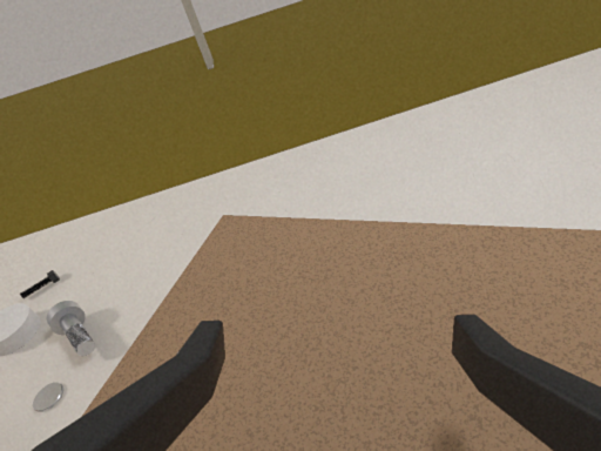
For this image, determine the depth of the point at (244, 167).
41.7 centimetres.
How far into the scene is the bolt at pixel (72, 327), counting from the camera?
27.4 centimetres.
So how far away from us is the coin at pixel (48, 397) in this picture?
25.2 centimetres.
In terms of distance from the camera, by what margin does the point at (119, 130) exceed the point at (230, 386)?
235.3 centimetres.
